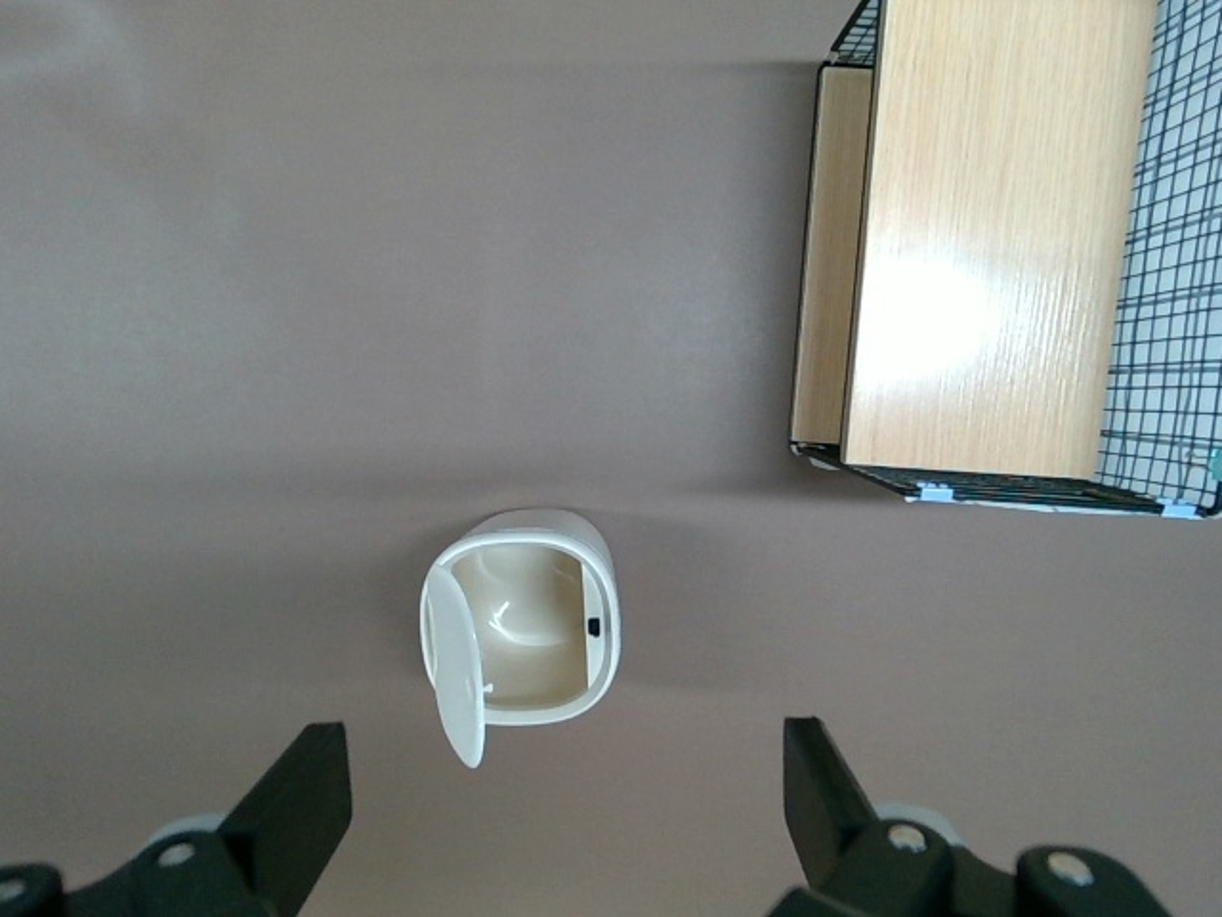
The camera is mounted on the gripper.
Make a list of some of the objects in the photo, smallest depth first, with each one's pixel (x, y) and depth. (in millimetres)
black wire mesh rack: [1161, 421], 406 mm
light wooden board: [1001, 167], 431 mm
light wooden board: [839, 161], 569 mm
white plastic container: [520, 614], 621 mm

